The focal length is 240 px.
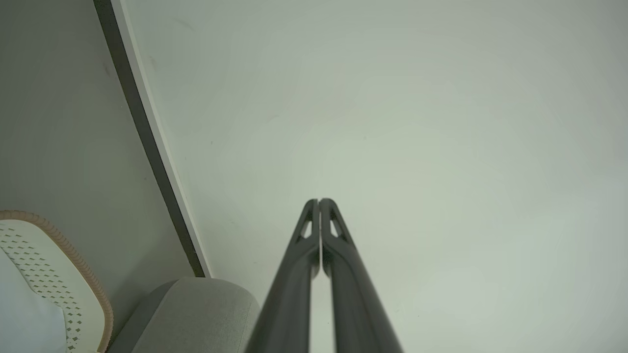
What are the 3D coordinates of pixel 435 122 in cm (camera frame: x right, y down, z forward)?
(31.2, -16.3, 60.5)

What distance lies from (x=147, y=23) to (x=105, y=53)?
131mm

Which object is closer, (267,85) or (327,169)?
(267,85)

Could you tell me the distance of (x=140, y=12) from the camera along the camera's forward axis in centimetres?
50.1

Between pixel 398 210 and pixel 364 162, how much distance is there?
20.7 centimetres

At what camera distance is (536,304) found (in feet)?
3.211

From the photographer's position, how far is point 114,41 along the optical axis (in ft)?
1.728

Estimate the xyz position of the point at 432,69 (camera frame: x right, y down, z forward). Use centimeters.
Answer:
(27.4, -26.9, 54.2)

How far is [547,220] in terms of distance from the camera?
29.03 inches

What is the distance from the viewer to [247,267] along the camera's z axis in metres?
0.924

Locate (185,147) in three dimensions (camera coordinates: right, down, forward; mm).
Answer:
(-364, -108, 671)

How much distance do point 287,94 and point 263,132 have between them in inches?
4.67

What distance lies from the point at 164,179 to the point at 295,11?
0.587 metres

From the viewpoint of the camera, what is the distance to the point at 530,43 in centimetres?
49.7

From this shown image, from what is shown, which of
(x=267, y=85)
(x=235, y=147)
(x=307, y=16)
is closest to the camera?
(x=307, y=16)

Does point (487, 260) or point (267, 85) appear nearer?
point (267, 85)

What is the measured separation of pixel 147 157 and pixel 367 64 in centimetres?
65.5

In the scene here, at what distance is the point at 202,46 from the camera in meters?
0.535

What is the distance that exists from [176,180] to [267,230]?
324 mm

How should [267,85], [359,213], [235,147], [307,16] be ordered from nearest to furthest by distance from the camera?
[307,16] → [267,85] → [235,147] → [359,213]

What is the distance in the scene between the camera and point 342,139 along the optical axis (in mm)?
641

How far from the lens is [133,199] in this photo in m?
0.644
